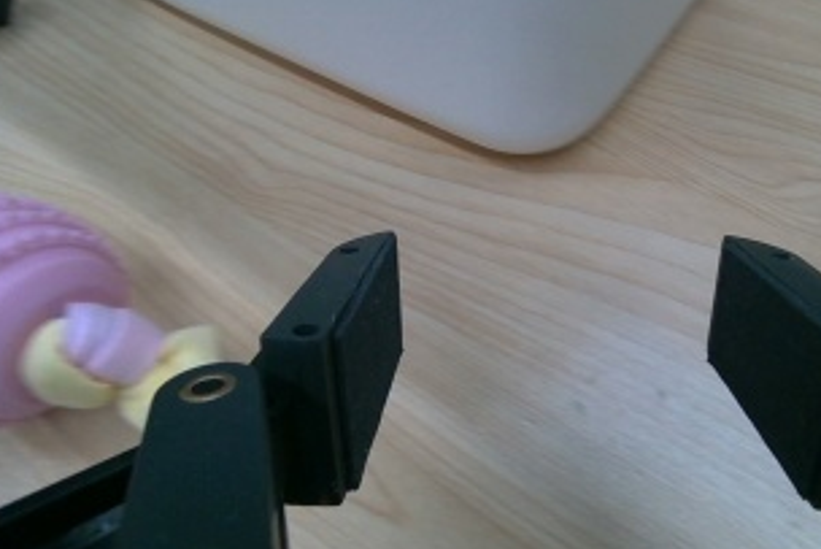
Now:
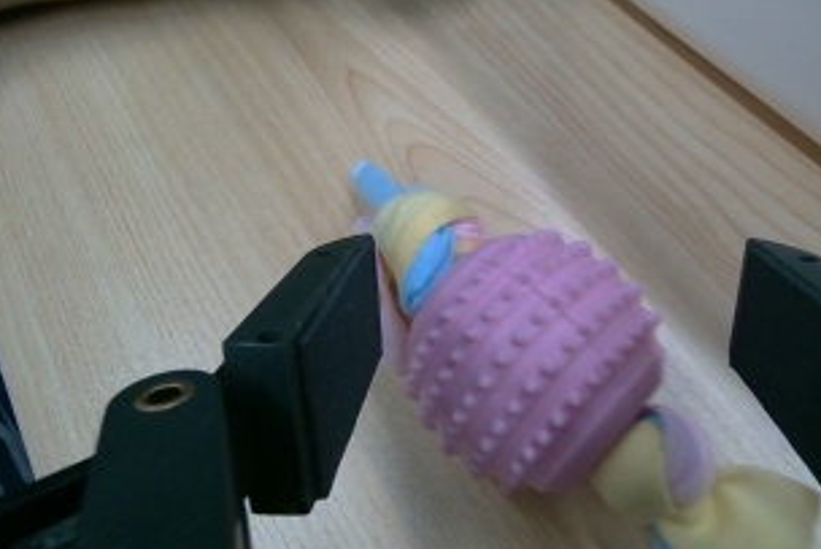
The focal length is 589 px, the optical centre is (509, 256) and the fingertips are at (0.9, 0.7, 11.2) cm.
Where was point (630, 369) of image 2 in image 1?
[8, 274]
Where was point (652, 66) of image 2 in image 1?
[197, 53]
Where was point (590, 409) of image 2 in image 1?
out of view
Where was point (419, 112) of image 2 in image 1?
out of view
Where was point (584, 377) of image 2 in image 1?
out of view
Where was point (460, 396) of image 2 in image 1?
out of view
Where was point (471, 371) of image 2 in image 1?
out of view
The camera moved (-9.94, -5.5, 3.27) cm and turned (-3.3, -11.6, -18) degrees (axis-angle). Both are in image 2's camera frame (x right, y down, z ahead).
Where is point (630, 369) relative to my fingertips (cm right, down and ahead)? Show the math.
Same point in image 1: (8, 274)
Lens distortion: small
Without the rotation = (8, 274) rotated by (3.3, 11.6, 18) degrees = (202, 121)
Shift in x = 202 - 630 = -428 px
Pixels from centre = 202 - 509 = -307 px
Depth = (focal length * move right - pixels from centre * move ahead) / shift = (589 * (-9.94) - (-307) * 3.27) / (-428) = (-5854.66 - (-1003.89)) / (-428) = -4850.77 / (-428) = 11.3 cm
Right of the camera = (x - centre x) * depth / focal length = (630 - 509) * 11.3 / 589 = 2.3 cm
Down from the camera = (y - centre y) * depth / focal length = (369 - 256) * 11.3 / 589 = 2.2 cm
From the fingertips = (right, down, depth) - fingertips = (2.3, 2.2, 11.3) - (0.9, 0.7, 11.2) = (1.4, 1.5, 0.1) cm
Would the fingertips close on that exact spot? maybe
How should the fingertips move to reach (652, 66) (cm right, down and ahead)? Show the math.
Same point in image 1: (197, 53)
Lens distortion: small
Without the rotation = (197, 53) rotated by (3.3, 11.6, 18) degrees = (406, -35)
Shift in x = 406 - 652 = -246 px
Pixels from centre = 406 - 509 = -103 px
Depth = (focal length * move right - pixels from centre * move ahead) / shift = (589 * (-9.94) - (-103) * 3.27) / (-246) = (-5854.66 - (-336.81)) / (-246) = -5517.85 / (-246) = 22.4 cm
Right of the camera = (x - centre x) * depth / focal length = (652 - 509) * 22.4 / 589 = 5.4 cm
Down from the camera = (y - centre y) * depth / focal length = (66 - 256) * 22.4 / 589 = -7.2 cm
From the fingertips = (right, down, depth) - fingertips = (5.4, -7.2, 22.4) - (0.9, 0.7, 11.2) = (4.5, -7.9, 11.2) cm
Would the fingertips close on that exact spot? no
